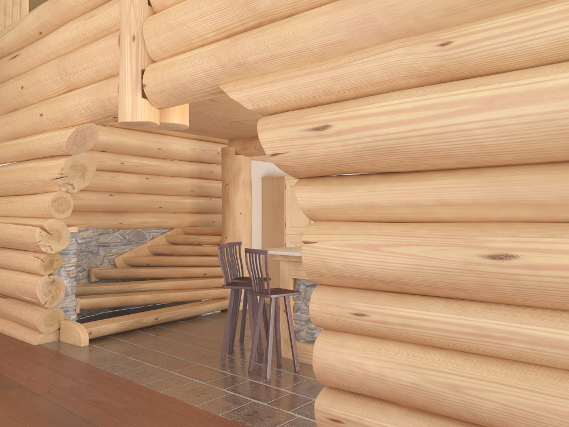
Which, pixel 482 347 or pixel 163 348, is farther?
pixel 163 348

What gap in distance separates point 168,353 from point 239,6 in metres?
4.04

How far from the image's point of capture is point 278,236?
30.2 feet

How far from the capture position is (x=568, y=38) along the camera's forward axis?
246cm

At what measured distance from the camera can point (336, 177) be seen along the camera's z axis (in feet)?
11.6

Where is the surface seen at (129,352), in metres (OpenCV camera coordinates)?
(-1.89, 1.69, 6.01)

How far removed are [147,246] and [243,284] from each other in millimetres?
3845

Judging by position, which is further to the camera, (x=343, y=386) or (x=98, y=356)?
(x=98, y=356)

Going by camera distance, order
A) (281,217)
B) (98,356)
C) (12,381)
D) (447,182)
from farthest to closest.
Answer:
(281,217)
(98,356)
(12,381)
(447,182)

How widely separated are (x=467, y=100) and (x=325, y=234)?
1.24 metres

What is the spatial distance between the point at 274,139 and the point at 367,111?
76 cm

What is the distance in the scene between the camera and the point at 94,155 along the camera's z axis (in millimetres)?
8193

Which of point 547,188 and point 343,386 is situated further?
point 343,386

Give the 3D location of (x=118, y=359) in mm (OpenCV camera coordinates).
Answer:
(-1927, 1689, 5705)

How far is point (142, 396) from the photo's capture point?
4544mm

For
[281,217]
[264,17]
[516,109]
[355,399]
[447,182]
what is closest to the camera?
[516,109]

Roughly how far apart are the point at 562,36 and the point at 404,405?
230 cm

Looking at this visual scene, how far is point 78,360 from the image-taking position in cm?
568

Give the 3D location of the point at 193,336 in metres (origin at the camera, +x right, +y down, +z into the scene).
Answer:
(-1.25, 1.70, 6.79)

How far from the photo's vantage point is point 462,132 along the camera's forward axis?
8.88 ft

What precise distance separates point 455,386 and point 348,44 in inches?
88.4

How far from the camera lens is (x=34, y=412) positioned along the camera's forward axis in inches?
163

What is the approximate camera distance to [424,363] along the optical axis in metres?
2.90
